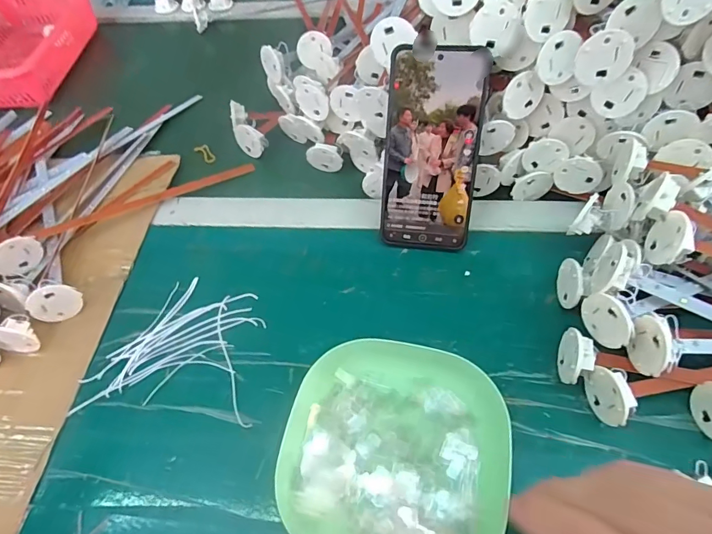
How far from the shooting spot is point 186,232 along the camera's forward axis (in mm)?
429

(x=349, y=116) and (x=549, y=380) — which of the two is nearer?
(x=549, y=380)

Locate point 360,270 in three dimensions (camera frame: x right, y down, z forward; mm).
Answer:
(4, 3, 387)

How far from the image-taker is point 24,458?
318 mm

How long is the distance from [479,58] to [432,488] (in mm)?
312

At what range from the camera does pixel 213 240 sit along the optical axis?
421 millimetres

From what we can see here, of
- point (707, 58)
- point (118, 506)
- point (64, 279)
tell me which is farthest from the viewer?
point (64, 279)

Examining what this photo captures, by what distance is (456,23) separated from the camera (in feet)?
1.164

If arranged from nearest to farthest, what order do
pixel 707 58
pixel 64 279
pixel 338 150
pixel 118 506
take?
pixel 118 506, pixel 707 58, pixel 64 279, pixel 338 150

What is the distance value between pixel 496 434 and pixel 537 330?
9.5 centimetres

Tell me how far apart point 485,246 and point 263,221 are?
215mm

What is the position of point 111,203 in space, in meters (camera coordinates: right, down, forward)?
(-0.255, -0.066, 0.454)

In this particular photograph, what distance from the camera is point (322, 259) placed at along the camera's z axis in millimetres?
397

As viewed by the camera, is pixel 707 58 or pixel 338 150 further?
pixel 338 150

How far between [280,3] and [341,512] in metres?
0.713

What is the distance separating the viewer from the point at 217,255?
407 millimetres

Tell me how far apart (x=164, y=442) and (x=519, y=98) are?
389 millimetres

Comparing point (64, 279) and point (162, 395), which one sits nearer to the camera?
point (162, 395)

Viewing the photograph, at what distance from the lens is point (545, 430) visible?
306 mm

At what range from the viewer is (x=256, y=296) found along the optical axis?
381 millimetres

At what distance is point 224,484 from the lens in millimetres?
302

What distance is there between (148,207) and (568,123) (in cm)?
41.1

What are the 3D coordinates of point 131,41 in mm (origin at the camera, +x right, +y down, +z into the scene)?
(-363, -364, 702)
